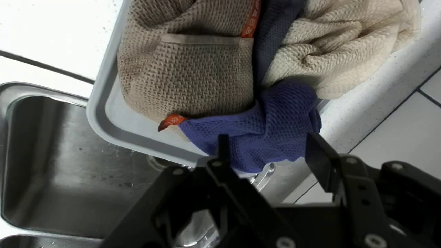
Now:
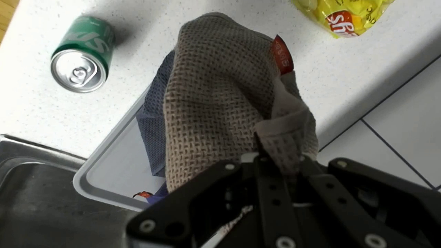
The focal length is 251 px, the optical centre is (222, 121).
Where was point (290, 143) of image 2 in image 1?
moved
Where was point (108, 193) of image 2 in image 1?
[140, 139]
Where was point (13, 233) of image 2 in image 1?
[58, 207]
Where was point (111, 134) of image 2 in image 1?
[118, 26]
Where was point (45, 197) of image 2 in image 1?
[85, 165]
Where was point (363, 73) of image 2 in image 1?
out of view
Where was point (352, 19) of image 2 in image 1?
out of view
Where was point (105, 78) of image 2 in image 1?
out of view
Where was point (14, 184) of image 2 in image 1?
[47, 148]
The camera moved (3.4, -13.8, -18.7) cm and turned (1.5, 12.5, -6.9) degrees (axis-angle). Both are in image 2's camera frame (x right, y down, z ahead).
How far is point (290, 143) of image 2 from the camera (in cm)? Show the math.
Match in image 1: it moved, so can't triangulate
Estimated depth ≈ 12.7 cm
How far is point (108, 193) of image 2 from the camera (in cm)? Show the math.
Match in image 1: (140, 139)
Lens distortion: small
Corrected for the turn = (140, 139) rotated by (-1.5, -12.5, 6.9) degrees = (71, 133)
Disparity in y = 133 - 193 = -60 px
Pixels from centre = 133 - 121 = 12 px
Depth = (focal length × move down - pixels from centre × move ahead) / disparity = (251 × (-13.8) - 12 × (-18.7)) / (-60) = (-3463.8 - (-224.4)) / (-60) = -3239.4 / (-60) = 54.0 cm
